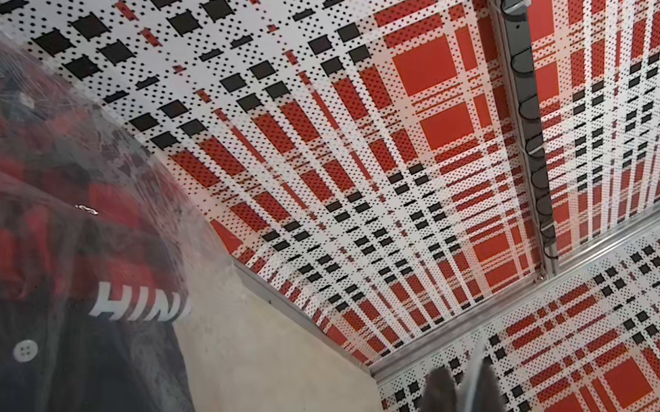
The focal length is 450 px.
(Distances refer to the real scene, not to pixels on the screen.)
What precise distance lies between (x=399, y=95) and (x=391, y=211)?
228 mm

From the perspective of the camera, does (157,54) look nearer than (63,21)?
No

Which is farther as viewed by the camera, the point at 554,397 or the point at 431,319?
the point at 431,319

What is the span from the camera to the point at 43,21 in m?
0.447

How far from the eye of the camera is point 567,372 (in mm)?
917

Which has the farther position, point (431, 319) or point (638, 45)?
point (431, 319)

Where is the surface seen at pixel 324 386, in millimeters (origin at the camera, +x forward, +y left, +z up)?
(784, -3, -258)

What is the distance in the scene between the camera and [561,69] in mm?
568

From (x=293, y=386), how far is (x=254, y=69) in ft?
1.337

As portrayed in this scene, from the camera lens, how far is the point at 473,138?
65.0 centimetres

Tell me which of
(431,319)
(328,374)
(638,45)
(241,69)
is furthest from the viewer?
(431,319)

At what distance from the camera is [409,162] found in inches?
26.39

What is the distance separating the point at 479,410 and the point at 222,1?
443mm

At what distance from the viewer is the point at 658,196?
0.892 metres

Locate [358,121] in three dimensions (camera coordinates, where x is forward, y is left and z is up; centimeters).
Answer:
(59.3, -3.8, 10.2)

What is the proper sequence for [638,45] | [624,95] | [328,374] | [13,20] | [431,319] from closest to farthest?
1. [13,20]
2. [638,45]
3. [624,95]
4. [328,374]
5. [431,319]

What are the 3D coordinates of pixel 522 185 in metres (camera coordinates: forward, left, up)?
(0.759, -0.339, 0.030)

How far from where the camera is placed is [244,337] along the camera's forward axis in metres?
0.623

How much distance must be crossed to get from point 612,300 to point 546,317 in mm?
150

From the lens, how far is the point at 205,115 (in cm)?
55.0

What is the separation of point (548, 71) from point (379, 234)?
37.4cm

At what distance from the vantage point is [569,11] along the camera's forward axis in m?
0.498

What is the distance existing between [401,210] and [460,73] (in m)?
0.261
